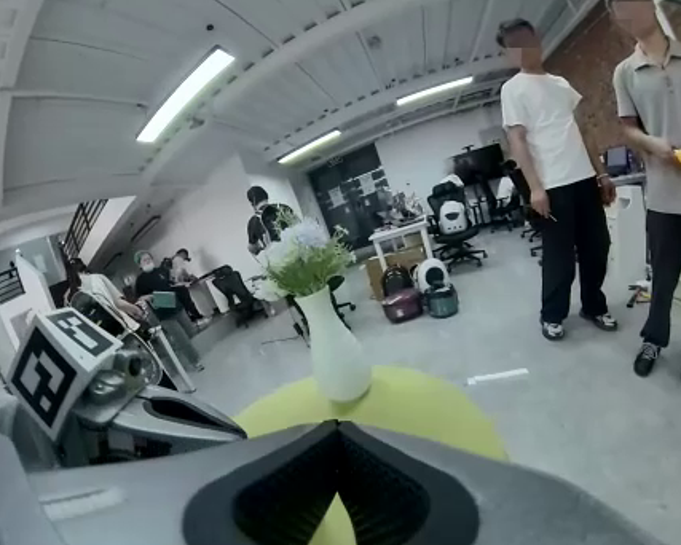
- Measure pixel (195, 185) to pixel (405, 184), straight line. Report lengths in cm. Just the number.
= 264.6
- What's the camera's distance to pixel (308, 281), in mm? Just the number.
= 318
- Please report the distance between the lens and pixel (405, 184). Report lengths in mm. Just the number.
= 3117
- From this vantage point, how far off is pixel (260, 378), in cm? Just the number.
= 140.2
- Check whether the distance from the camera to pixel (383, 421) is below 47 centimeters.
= Yes
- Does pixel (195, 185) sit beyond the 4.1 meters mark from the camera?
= No
